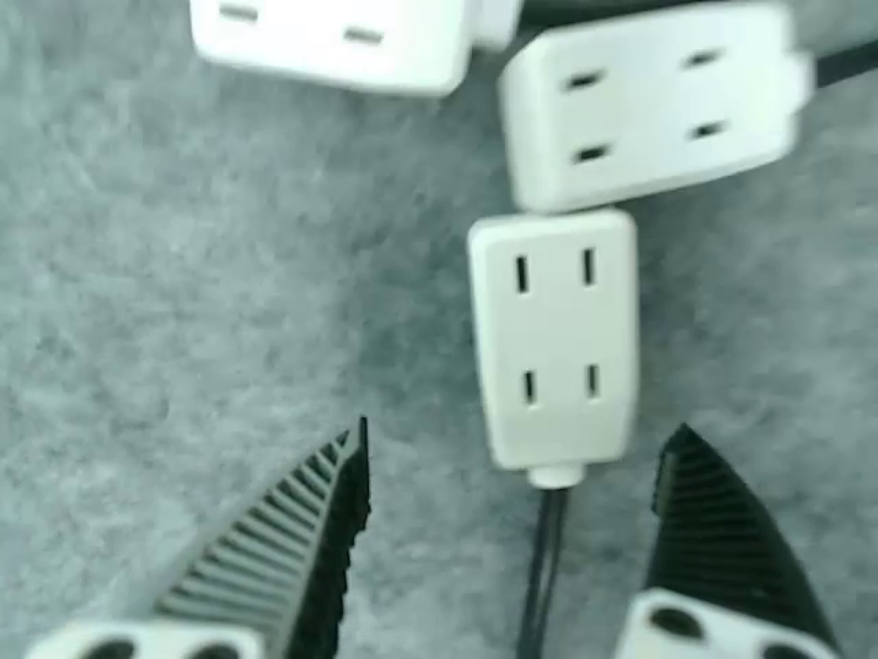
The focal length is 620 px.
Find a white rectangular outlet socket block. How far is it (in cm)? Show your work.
Position in the image: (553, 278)
Opposite edges: (550, 217), (568, 463)
Span in the image = sqrt((568 - 550)^2 + (463 - 217)^2) = 247 px
Physical span: about 4.7 cm
Distance = focal length * physical span / span in the image = 620 * 4.7 / 247 = 11.8 cm
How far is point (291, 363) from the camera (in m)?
0.137
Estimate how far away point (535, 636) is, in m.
0.145
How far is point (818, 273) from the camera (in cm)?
13.5
